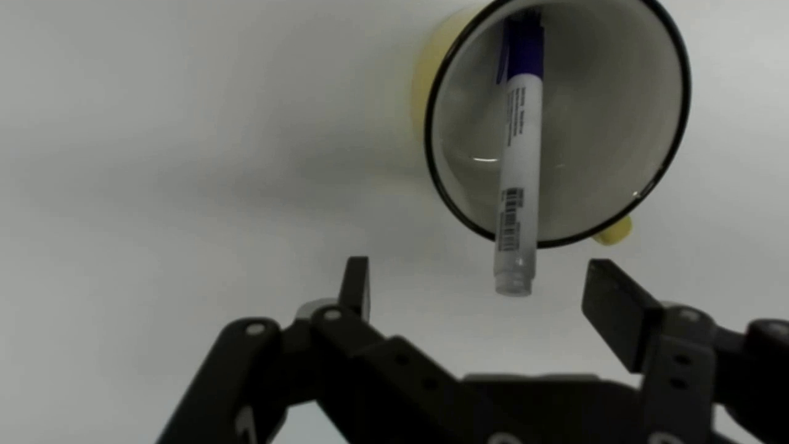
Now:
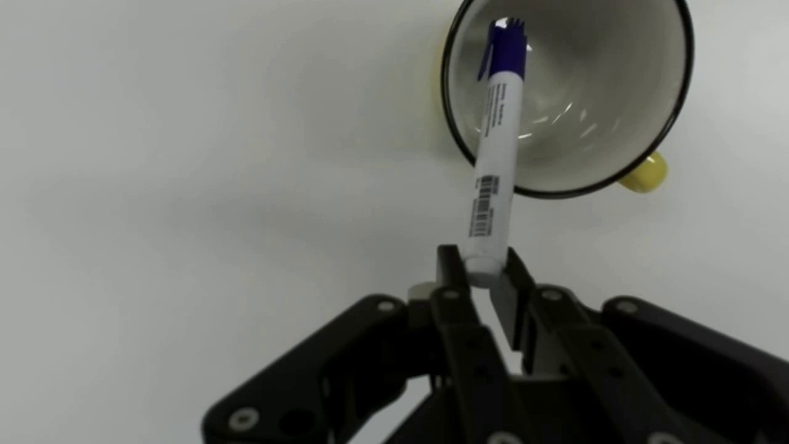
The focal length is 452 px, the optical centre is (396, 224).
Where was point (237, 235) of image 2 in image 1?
[185, 249]
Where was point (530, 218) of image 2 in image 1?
hidden
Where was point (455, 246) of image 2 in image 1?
moved
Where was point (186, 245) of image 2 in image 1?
[128, 259]
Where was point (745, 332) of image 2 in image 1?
hidden
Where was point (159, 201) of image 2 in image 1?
[94, 214]
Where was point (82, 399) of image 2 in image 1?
[23, 415]
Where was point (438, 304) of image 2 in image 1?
on the gripper
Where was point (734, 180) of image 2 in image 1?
[698, 195]
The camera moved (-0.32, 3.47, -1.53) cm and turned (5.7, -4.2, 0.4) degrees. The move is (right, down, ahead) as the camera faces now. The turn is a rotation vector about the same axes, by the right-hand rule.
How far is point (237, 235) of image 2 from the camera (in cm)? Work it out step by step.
Match in image 1: (185, 249)
Lens distortion: small
Without the rotation = (185, 249) rotated by (-5.7, 4.2, -0.4) degrees = (222, 294)
Parallax in y = 294 - 235 = 59 px
Pixels from centre = 294 - 224 = 70 px
Depth = (focal length · move down - pixels from centre · move ahead) / parallax = (452 · 3.47 - 70 · (-1.53)) / 59 = (1568.44 - (-107.1)) / 59 = 1675.54 / 59 = 28.4 cm
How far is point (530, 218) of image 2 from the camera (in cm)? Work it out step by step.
Match in image 1: hidden, so can't triangulate
Estimated depth ≈ 28.3 cm
